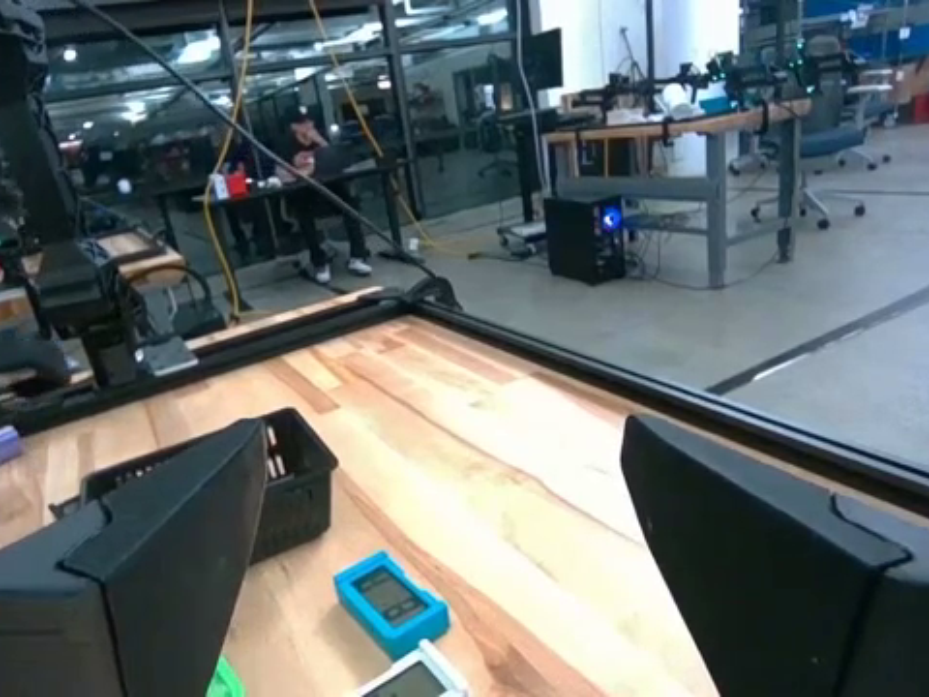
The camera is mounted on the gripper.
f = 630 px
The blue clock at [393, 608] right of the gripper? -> No.
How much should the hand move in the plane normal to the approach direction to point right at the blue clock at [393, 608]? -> Left by 1.5 cm, then down by 18.8 cm.
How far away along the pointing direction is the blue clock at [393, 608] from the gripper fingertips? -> 16.3 cm.
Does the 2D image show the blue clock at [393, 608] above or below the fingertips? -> Below.
